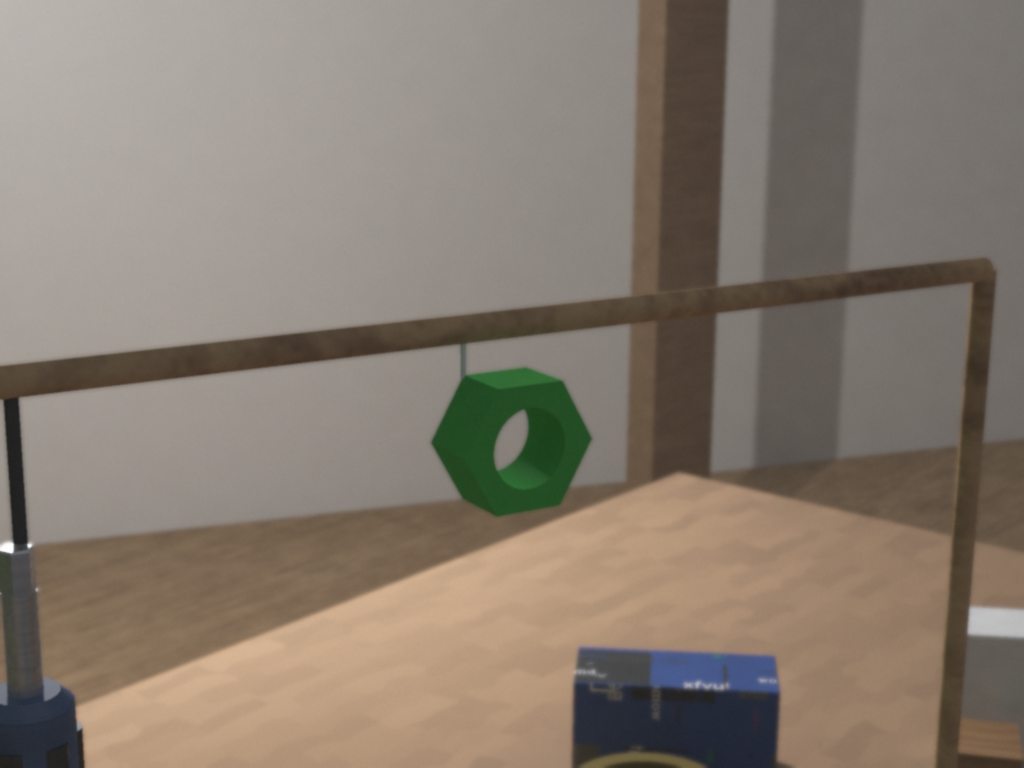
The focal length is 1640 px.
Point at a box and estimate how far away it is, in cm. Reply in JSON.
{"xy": [676, 706], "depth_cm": 103.7}
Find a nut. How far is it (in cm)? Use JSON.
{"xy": [541, 451], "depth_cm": 41.3}
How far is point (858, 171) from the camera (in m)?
3.859
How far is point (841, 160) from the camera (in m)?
3.836
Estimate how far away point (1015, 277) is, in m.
4.090
